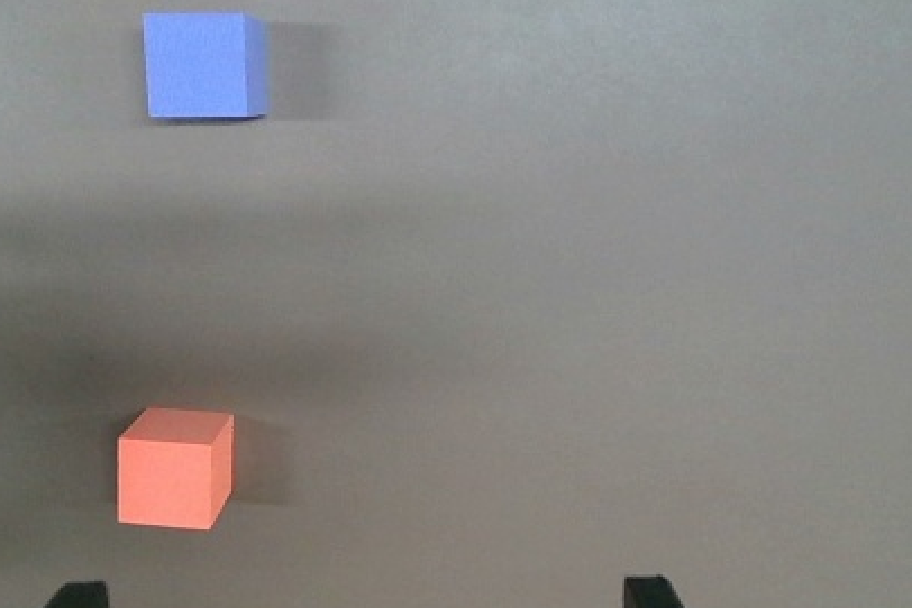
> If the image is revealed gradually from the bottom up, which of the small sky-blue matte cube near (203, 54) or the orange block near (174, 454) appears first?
the orange block
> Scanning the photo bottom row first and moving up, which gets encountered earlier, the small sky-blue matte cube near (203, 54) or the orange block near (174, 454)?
the orange block
